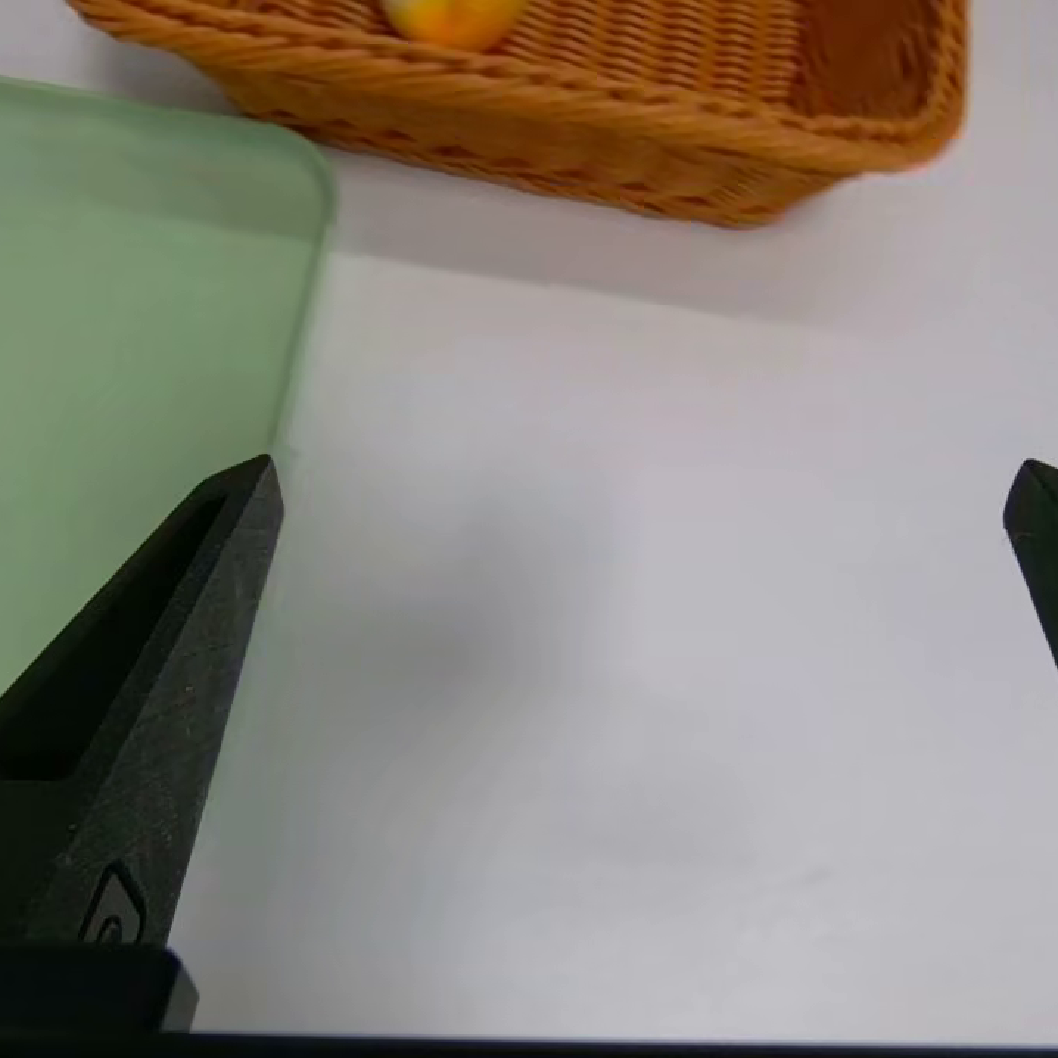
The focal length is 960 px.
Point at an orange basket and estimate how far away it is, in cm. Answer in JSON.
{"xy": [610, 130], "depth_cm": 30.4}
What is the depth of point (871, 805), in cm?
32.5
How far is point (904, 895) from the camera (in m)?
0.32
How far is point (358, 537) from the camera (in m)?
0.34
